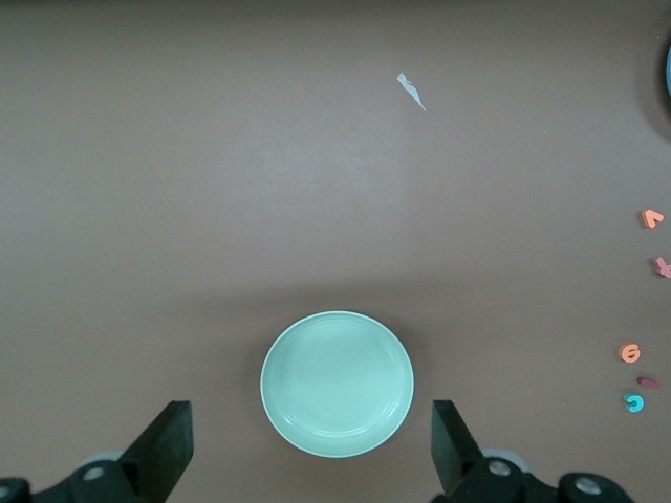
Query: How wide does the plate at x=337, y=374 measure?
Result: 19.7 centimetres
Query: For this image, determine the depth of the plate at x=337, y=374.
Result: 53.9 centimetres
